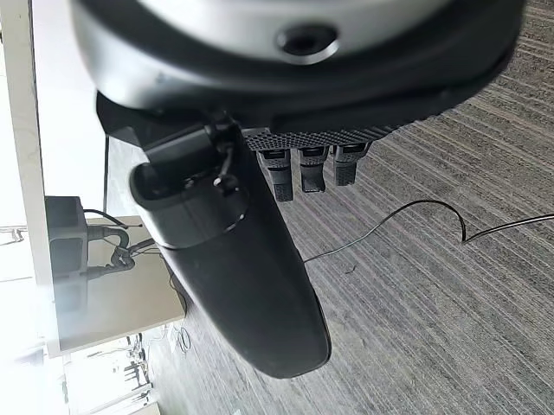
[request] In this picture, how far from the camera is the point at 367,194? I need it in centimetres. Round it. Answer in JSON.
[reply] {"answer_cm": 76}
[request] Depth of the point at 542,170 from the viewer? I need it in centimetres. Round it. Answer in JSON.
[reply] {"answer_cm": 48}
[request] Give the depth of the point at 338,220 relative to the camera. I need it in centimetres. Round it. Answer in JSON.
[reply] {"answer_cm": 85}
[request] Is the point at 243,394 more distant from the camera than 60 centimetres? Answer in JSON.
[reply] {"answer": true}
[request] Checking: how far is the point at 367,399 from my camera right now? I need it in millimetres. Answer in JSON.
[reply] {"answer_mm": 799}
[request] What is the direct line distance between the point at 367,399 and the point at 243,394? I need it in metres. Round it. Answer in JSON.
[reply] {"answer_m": 0.87}
